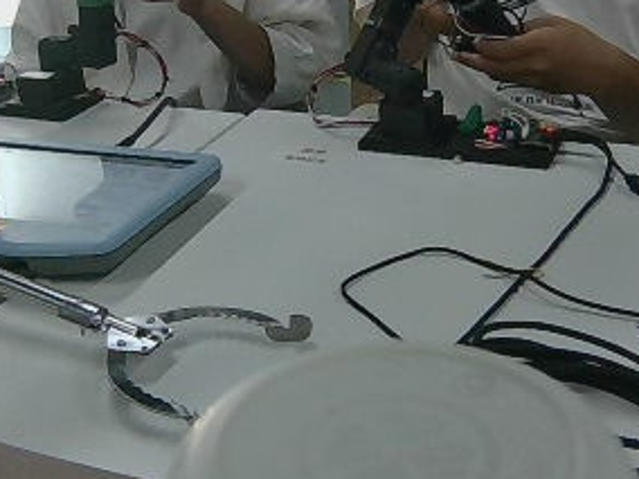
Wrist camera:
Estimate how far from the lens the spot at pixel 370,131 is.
The camera is 110.4 centimetres from the spot at pixel 370,131.
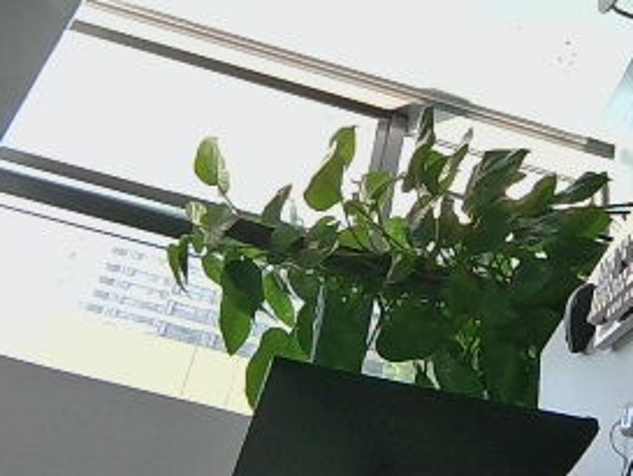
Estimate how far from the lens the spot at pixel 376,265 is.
The camera is 316.9 centimetres from the spot at pixel 376,265.
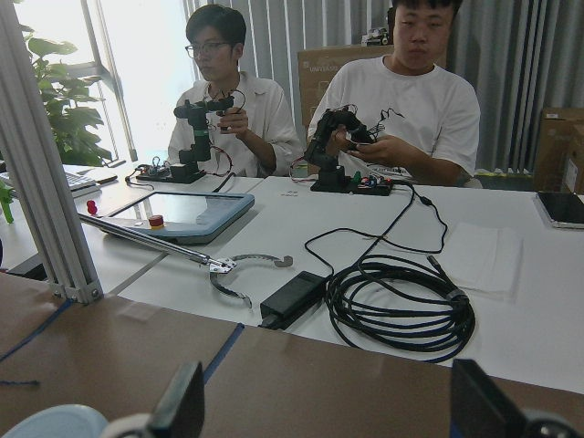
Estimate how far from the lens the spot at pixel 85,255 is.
The camera is 53.7 centimetres from the spot at pixel 85,255.
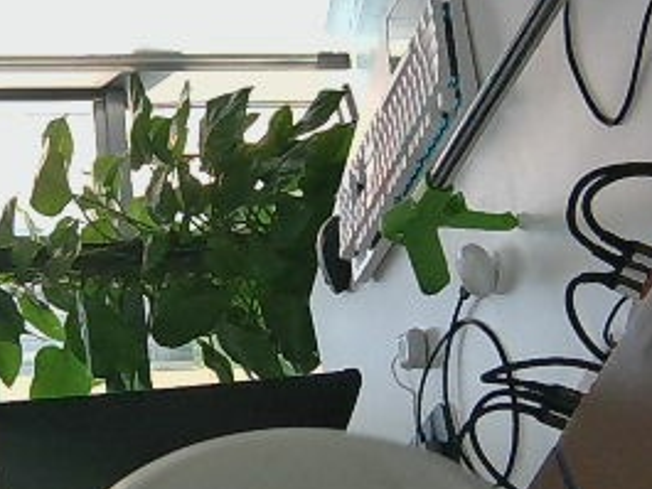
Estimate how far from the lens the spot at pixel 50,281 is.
The camera is 301.6 centimetres from the spot at pixel 50,281.
